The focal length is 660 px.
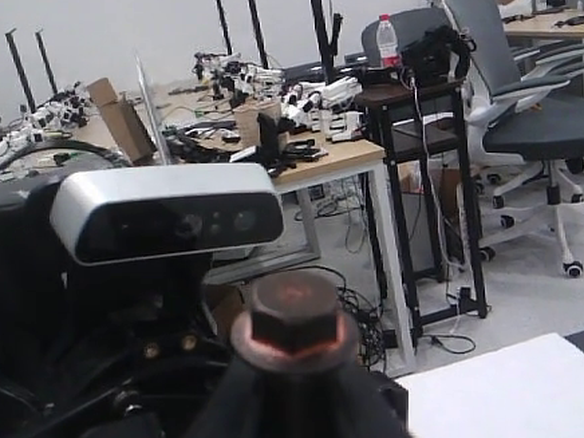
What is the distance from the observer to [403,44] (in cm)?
217.8

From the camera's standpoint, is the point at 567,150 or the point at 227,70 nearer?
the point at 567,150

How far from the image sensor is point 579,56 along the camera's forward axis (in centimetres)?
264.8

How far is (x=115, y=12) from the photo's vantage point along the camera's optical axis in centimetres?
378.1

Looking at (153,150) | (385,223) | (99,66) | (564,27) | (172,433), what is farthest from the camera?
(99,66)

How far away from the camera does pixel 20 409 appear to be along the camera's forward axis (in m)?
0.257

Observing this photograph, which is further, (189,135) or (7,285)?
(189,135)

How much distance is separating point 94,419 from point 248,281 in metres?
2.637

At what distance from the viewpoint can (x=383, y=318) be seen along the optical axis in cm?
224.9

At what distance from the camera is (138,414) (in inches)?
7.92

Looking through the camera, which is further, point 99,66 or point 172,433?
point 99,66

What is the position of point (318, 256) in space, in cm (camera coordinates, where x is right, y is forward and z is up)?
(11.6, 290.8, -16.6)

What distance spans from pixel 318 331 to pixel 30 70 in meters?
4.053

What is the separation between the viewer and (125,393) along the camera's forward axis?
20.6cm

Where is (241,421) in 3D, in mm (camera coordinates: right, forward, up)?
(-7, 91, -28)

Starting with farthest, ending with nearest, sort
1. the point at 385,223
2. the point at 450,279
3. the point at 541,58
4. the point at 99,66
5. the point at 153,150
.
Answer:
1. the point at 99,66
2. the point at 541,58
3. the point at 450,279
4. the point at 153,150
5. the point at 385,223

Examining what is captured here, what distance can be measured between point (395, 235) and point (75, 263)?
6.115 ft

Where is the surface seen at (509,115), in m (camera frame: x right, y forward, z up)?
(0.869, 2.632, 0.412)

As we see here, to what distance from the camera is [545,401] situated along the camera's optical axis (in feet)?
2.316

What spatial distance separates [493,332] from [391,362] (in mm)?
348

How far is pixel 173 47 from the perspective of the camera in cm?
388.7

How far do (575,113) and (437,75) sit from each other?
2.852ft

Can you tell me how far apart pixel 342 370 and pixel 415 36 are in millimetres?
2369
